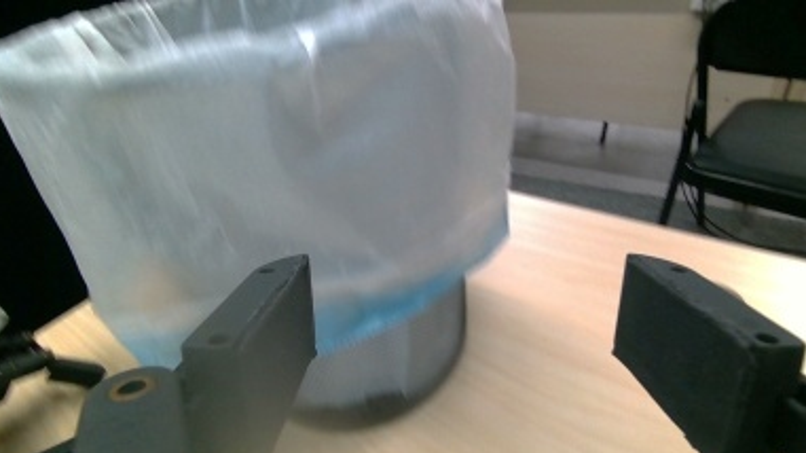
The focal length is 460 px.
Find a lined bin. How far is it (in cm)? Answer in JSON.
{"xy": [295, 180], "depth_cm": 18.5}
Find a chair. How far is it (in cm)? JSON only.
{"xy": [790, 128], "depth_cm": 103.7}
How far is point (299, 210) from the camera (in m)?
0.193
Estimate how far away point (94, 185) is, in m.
0.176
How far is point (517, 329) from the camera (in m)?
0.393
